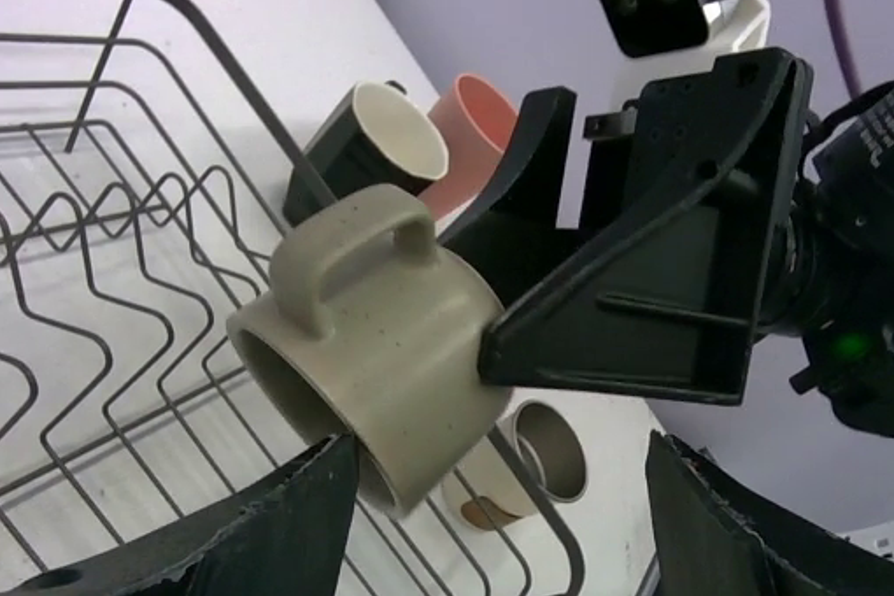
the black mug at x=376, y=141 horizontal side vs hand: Left.
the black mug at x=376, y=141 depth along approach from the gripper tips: 32.5 centimetres.
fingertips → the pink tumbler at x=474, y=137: 43.7 centimetres.
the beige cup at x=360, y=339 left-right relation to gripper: Left.
